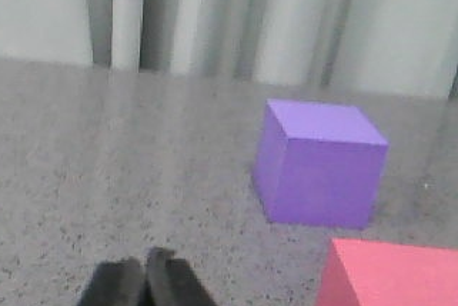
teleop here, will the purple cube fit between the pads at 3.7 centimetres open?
No.
